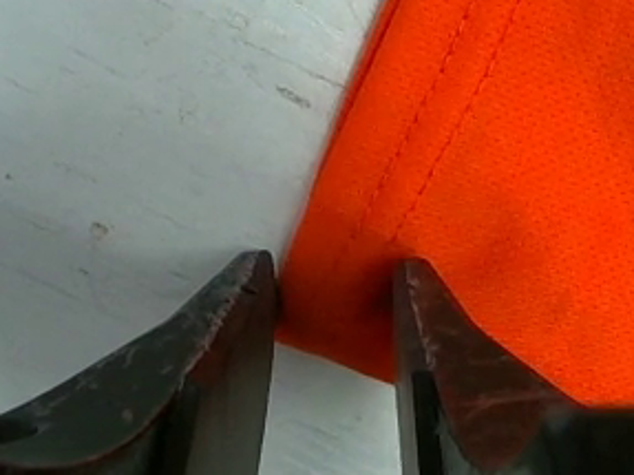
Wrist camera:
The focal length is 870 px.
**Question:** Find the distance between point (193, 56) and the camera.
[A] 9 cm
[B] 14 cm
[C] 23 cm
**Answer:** B

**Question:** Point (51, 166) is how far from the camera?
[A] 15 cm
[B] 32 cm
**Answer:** A

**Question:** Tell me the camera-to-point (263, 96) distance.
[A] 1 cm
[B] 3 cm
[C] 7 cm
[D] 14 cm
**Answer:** D

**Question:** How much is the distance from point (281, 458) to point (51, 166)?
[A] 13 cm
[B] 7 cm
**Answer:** B

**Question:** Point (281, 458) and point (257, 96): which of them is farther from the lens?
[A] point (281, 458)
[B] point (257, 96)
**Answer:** A

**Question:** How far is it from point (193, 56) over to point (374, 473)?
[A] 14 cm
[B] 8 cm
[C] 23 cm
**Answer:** B

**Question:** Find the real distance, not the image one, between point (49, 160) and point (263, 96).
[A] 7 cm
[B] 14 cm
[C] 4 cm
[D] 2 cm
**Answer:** C

